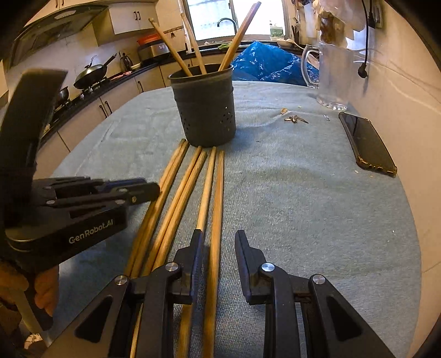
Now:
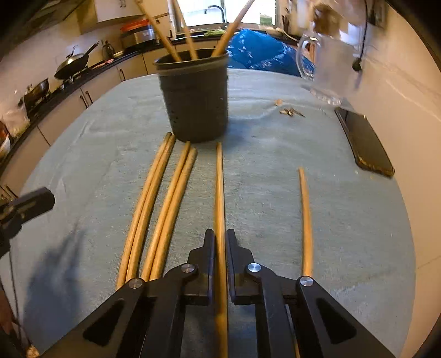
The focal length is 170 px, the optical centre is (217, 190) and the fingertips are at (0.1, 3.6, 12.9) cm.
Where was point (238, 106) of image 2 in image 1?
[246, 116]
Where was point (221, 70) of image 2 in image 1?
[227, 83]
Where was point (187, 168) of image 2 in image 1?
[196, 168]
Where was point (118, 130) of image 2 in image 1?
[137, 137]
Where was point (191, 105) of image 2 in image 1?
[201, 114]
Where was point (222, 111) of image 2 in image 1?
[229, 119]
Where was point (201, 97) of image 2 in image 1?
[210, 108]
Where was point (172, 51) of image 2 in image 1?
[184, 66]
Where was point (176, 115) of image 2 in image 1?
[188, 122]
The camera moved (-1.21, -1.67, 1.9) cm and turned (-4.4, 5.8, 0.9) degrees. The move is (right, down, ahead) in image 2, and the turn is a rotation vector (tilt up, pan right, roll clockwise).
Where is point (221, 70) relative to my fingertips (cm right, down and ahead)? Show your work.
In image 1: (227, 83)
Lens distortion: large, but it mostly cancels out here
Corrected for the turn = (227, 83) rotated by (4.4, -5.8, -0.9) degrees = (208, 64)
Shift in x = 208 - 221 = -13 px
Pixels from centre = 208 - 217 = -9 px
Depth = (focal length · move right - pixels from centre · move ahead) / shift = (170 · (-1.21) - (-9) · 1.9) / (-13) = (-205.7 - (-17.1)) / (-13) = -188.6 / (-13) = 14.5 cm
Right of the camera ≈ 0.5 cm
Down from the camera ≈ -12.6 cm
Offset = (right, down, depth) - fingertips = (0.5, -12.6, 14.5) - (0.1, 3.6, 12.9) = (0.4, -16.2, 1.6) cm
Between the fingers? no
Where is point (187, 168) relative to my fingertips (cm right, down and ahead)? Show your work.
In image 1: (196, 168)
Lens distortion: small
Corrected for the turn = (196, 168) rotated by (4.4, -5.8, -0.9) degrees = (177, 155)
Shift in y = 155 - 168 = -13 px
Pixels from centre = 155 - 190 = -35 px
Depth = (focal length · move down - pixels from centre · move ahead) / shift = (170 · (-1.67) - (-35) · 1.9) / (-13) = (-283.9 - (-66.5)) / (-13) = -217.4 / (-13) = 16.7 cm
Right of the camera = (x - centre x) · depth / focal length = (187 - 217) · 16.7 / 170 = -2.9 cm
Down from the camera = (y - centre y) · depth / focal length = (168 - 190) · 16.7 / 170 = -2.2 cm
Offset = (right, down, depth) - fingertips = (-2.9, -2.2, 16.7) - (0.1, 3.6, 12.9) = (-3.0, -5.8, 3.8) cm
Between the fingers? no
